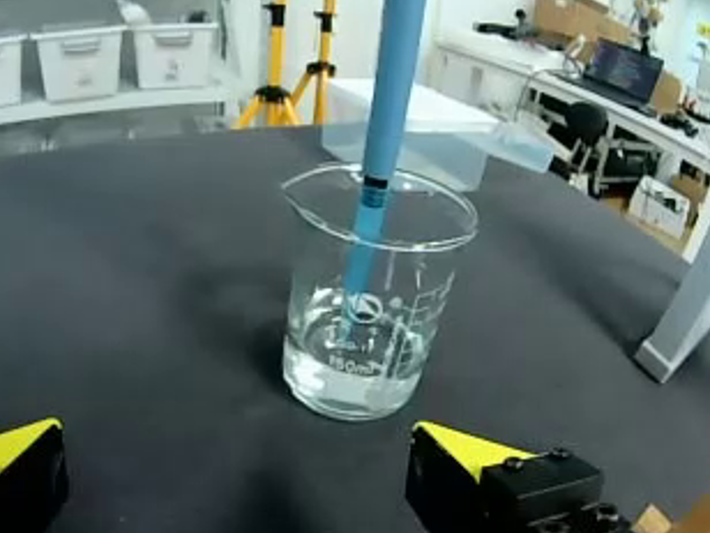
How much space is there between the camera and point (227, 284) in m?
0.245

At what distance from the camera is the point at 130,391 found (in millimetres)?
173

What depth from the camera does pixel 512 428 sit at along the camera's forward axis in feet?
0.638

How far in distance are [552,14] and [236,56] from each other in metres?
2.116

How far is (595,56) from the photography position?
1.830 metres

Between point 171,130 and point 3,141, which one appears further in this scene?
point 171,130

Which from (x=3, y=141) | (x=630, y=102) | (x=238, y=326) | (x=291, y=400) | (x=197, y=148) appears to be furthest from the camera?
(x=630, y=102)

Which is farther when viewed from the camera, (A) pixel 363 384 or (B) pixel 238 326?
(B) pixel 238 326

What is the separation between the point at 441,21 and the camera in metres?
2.490

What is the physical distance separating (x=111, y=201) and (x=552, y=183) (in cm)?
41.9

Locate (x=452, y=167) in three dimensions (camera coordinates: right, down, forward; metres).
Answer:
(0.083, -0.080, 0.392)

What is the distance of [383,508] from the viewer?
153 mm

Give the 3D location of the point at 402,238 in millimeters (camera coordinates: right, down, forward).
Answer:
(17, -10, 169)

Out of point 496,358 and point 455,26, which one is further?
point 455,26

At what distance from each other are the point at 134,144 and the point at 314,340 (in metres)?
0.326

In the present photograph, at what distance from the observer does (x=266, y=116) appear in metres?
1.609

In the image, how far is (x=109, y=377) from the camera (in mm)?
176

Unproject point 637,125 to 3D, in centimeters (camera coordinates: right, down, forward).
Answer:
(106.9, -48.8, 152.1)

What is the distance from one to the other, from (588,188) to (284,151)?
2935 millimetres

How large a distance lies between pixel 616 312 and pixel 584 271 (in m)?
0.049

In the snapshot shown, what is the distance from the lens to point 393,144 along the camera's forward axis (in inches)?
5.46

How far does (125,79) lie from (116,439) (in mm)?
1609

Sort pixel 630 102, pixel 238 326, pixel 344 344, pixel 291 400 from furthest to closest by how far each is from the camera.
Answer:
pixel 630 102, pixel 238 326, pixel 291 400, pixel 344 344
